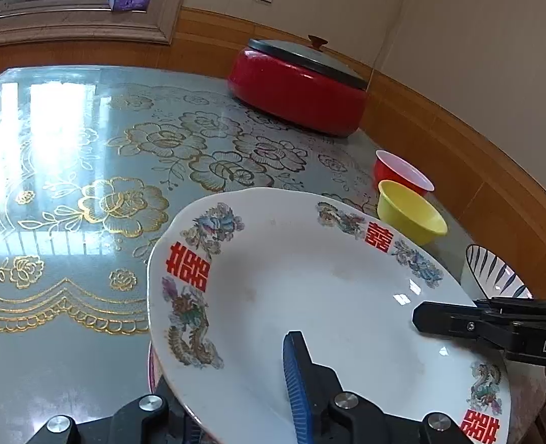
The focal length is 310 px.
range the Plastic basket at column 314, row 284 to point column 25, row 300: can't see any Plastic basket
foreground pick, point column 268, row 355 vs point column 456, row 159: point column 268, row 355
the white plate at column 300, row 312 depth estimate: 6.3 inches
